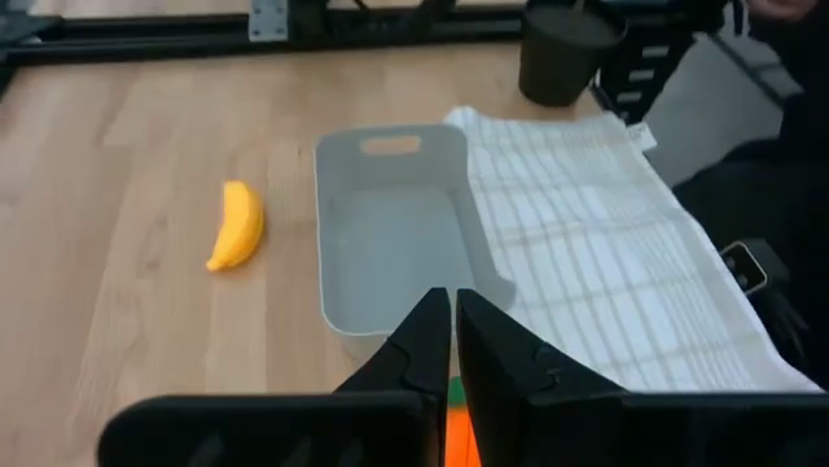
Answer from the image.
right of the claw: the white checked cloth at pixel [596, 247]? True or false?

true

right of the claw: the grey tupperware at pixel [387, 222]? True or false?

false

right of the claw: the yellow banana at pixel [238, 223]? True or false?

false

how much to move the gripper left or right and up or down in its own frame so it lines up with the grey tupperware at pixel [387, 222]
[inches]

1.6 to the left, 2.8 down

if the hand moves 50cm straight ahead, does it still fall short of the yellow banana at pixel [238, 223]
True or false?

false

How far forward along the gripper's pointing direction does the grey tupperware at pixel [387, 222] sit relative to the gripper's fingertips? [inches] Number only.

11.7

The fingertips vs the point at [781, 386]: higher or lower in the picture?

higher

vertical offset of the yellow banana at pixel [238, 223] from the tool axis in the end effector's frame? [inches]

2.4 down

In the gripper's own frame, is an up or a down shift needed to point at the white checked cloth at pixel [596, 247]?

down

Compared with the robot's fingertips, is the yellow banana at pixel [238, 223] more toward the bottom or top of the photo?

top

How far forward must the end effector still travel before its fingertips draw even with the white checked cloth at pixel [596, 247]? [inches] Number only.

10.5

